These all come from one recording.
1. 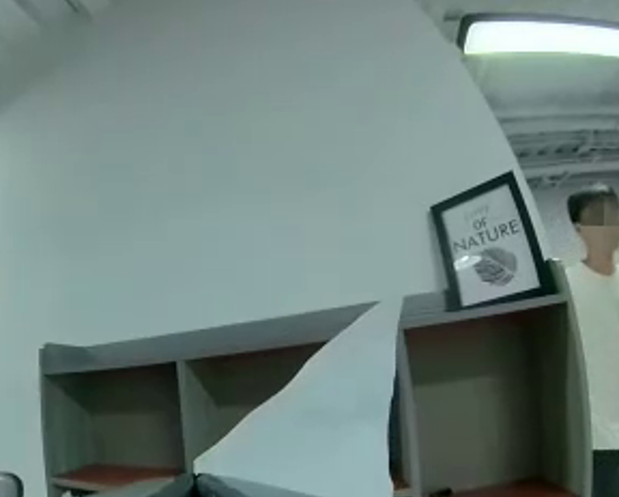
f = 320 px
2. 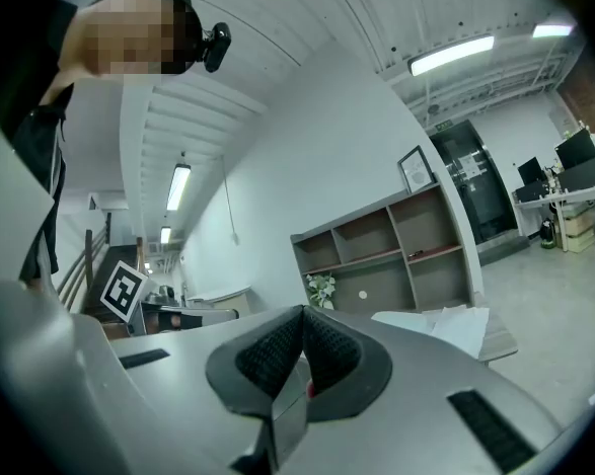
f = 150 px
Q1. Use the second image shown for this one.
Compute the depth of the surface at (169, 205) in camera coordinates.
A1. Roughly 195.9 cm.

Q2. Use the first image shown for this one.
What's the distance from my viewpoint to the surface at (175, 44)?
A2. 88.4 cm or so.

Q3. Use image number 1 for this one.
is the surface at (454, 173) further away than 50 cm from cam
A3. Yep.

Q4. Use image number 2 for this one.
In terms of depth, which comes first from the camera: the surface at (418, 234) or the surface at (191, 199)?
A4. Closer: the surface at (418, 234)

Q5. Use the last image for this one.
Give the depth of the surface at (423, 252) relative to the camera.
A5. Looks like 61.4 cm.

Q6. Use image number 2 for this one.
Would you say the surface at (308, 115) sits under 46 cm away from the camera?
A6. Nope.

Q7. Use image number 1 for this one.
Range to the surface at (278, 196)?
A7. Close to 66.0 cm.

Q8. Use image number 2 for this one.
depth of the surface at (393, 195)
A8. I'd estimate 69.8 cm.

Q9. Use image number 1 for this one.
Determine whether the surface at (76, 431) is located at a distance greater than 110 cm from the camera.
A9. Nope.

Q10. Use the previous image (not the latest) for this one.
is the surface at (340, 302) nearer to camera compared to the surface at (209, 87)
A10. Yep.

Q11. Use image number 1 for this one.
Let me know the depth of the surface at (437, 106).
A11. The surface at (437, 106) sits about 71.1 cm away.

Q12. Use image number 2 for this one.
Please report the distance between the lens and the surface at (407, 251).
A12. 67.6 cm or so.

